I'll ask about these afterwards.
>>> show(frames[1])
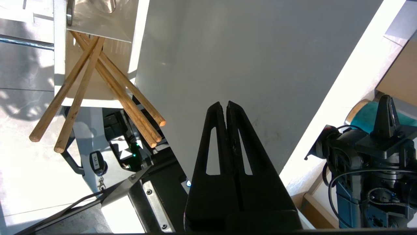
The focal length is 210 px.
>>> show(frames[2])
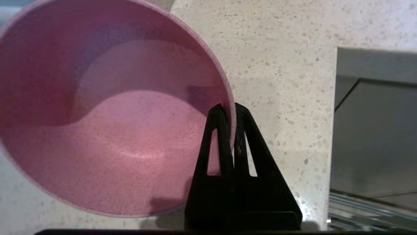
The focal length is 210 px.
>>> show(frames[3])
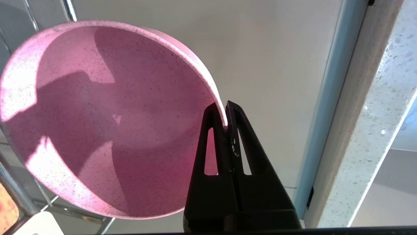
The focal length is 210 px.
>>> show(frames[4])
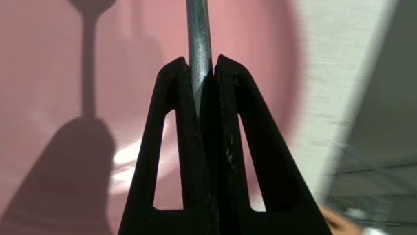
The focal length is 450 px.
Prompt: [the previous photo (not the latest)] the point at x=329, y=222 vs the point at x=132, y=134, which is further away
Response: The point at x=329, y=222 is deeper.

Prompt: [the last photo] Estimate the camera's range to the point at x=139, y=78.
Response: Estimated at 207 millimeters.

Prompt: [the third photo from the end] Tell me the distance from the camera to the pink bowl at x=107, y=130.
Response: 169 millimeters.

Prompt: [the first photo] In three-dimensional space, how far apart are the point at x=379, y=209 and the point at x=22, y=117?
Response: About 1055 millimeters.

